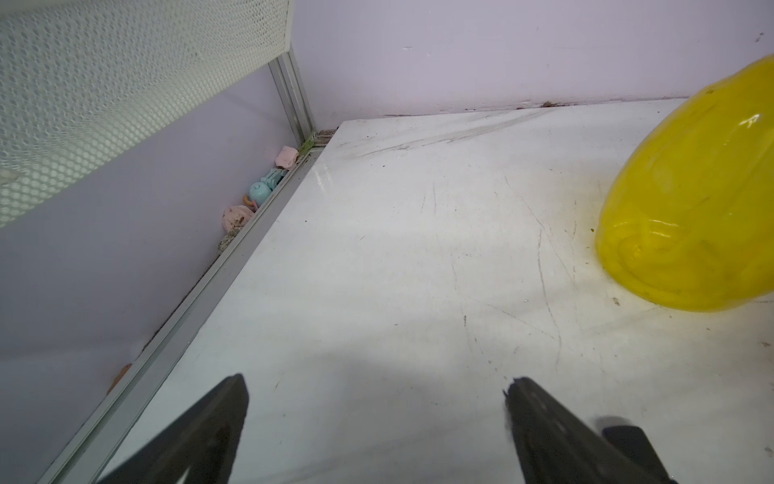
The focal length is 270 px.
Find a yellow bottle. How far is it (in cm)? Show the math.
Location: (686, 219)
Edge pixels: (684, 102), (684, 309)
Size in the image = 309 - 102 = 207 px
True size ≈ 11.1 cm
Depth = focal length · true size / size in the image = 270 · 11.1 / 207 = 14.5 cm
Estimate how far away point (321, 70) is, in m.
0.407
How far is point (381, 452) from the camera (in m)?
0.143
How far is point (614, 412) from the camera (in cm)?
13.7
